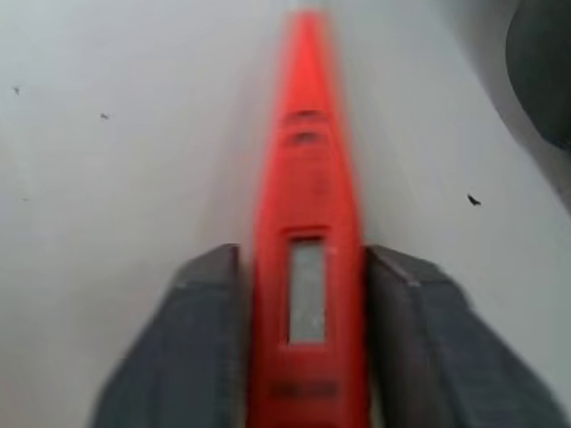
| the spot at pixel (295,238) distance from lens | 9 cm. |
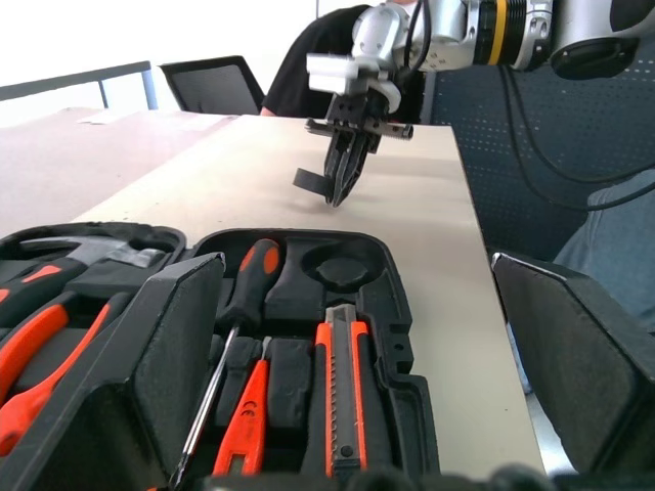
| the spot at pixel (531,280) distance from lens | 9 cm. |
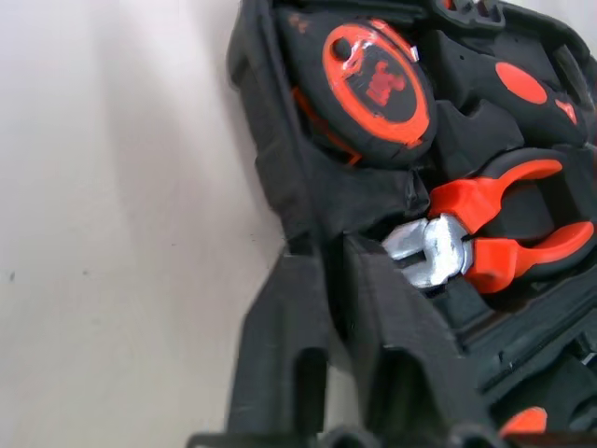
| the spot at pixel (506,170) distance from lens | 13 cm. |
